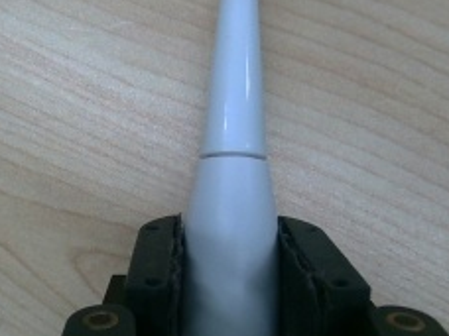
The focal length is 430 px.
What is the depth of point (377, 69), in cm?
11.3
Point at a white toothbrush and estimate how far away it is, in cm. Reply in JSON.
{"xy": [227, 185], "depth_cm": 8.6}
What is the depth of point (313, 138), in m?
0.113
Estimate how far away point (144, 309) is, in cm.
7.2
